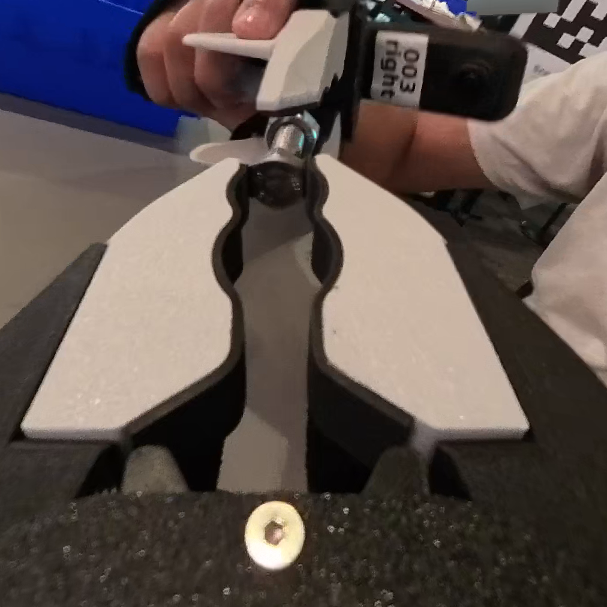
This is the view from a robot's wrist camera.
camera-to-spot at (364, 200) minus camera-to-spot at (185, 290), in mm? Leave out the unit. 21
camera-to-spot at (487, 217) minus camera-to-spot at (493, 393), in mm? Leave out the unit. 2610
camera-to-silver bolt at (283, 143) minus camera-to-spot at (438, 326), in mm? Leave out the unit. 54
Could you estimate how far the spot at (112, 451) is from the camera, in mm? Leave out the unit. 66
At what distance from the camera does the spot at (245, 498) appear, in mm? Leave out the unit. 58
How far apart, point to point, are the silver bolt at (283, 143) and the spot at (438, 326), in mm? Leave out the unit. 79
